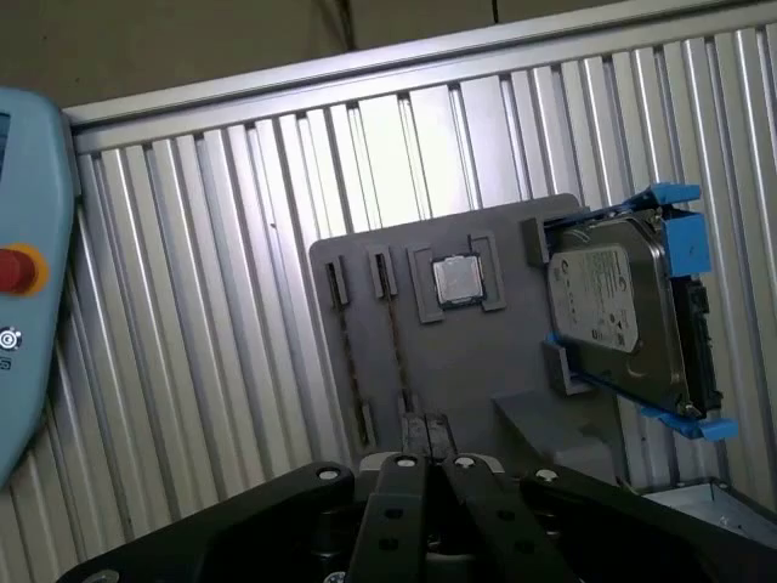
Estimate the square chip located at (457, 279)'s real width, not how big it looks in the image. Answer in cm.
about 3.4 centimetres
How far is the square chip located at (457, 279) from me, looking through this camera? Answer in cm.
about 35.0 centimetres
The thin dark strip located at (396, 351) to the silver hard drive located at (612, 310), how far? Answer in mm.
about 156 millimetres
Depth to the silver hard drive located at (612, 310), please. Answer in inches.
about 10.5 inches
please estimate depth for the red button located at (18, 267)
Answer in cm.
about 31.6 centimetres
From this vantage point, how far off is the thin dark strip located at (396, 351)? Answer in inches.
about 14.2 inches
